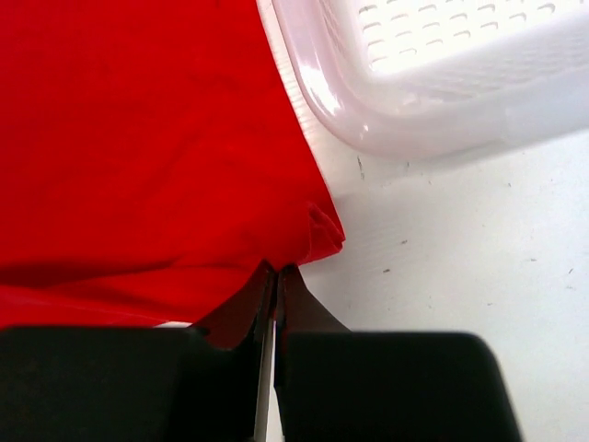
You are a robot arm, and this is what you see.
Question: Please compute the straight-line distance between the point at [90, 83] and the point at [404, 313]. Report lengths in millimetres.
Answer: ~244 millimetres

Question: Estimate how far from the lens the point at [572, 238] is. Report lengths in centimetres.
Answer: ~23.0 centimetres

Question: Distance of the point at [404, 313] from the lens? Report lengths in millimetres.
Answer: ~242 millimetres

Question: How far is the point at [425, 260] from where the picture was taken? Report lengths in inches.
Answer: ~9.2 inches

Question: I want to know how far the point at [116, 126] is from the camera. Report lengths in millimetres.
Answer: ~218 millimetres

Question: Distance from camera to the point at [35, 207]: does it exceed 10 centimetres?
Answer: yes

